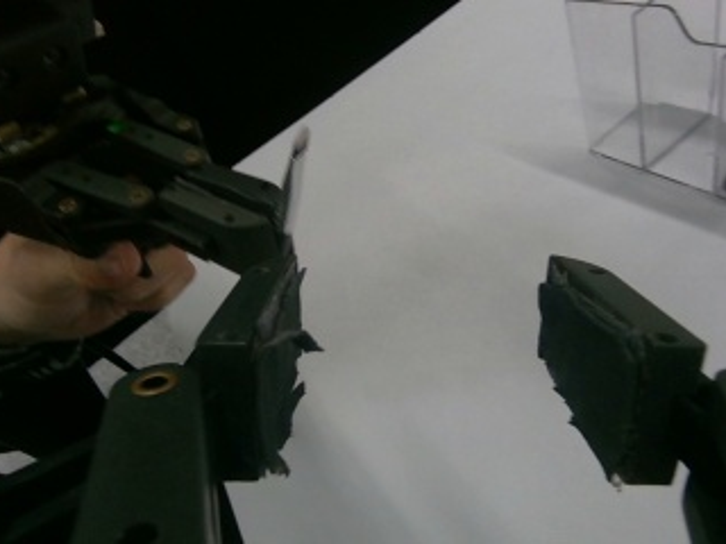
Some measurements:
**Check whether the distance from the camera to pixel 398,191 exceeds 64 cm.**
No

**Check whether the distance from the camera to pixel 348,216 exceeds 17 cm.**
Yes

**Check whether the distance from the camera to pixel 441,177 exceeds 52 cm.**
No

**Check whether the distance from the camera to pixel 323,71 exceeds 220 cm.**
No

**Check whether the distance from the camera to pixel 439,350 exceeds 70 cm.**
No

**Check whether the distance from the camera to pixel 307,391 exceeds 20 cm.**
Yes

